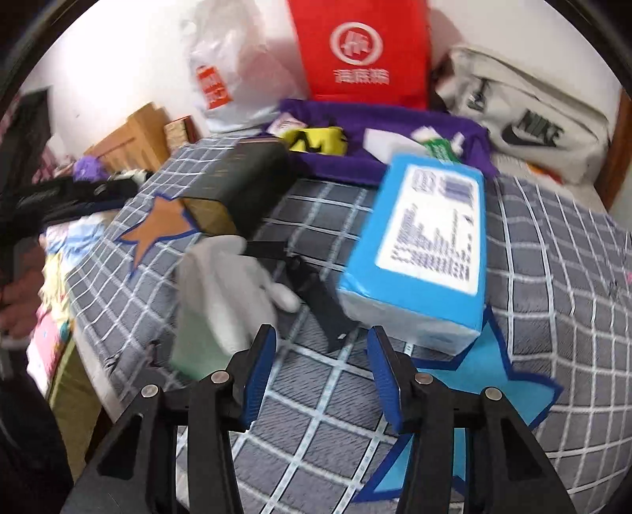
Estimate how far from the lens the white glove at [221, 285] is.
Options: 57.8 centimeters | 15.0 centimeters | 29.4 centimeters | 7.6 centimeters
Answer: 15.0 centimeters
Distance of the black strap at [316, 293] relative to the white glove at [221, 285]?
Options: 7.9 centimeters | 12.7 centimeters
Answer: 7.9 centimeters
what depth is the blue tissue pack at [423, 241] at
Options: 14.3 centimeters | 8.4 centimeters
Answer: 14.3 centimeters
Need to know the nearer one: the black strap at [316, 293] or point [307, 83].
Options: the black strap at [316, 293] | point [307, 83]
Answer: the black strap at [316, 293]
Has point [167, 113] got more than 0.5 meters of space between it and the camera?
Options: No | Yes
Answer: Yes
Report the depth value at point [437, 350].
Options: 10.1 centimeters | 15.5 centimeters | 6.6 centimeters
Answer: 15.5 centimeters
